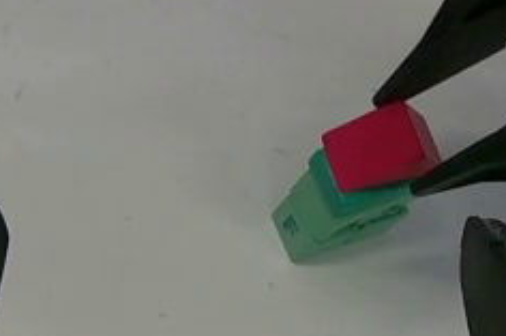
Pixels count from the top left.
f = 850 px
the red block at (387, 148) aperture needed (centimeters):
3.2
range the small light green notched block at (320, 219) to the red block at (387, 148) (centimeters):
5.3
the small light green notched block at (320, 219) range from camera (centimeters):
40.2
